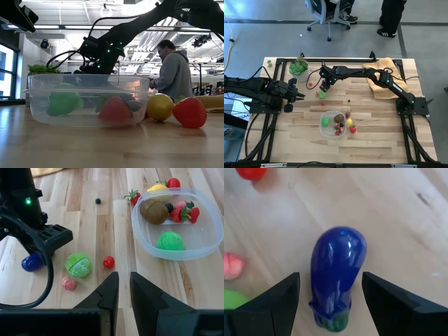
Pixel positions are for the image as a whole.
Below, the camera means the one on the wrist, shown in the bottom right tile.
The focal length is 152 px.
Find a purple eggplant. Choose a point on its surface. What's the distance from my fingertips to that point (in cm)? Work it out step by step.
Where the fingertips would meet: at (333, 278), depth ≈ 10.9 cm
Purple eggplant: at (337, 270), depth ≈ 9.1 cm
Forward = object depth − fingertip depth = 9.1 − 10.9 = -1.8 cm
Right of the fingertips ≈ 0.1 cm
Down from the fingertips ≈ -0.8 cm
Distance = √(forward² + right² + down²) = √((-1.8)² + 0.1² + (-0.8)²) = 2.0 cm
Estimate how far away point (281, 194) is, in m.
0.131
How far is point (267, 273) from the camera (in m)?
0.129
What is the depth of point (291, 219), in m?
0.129
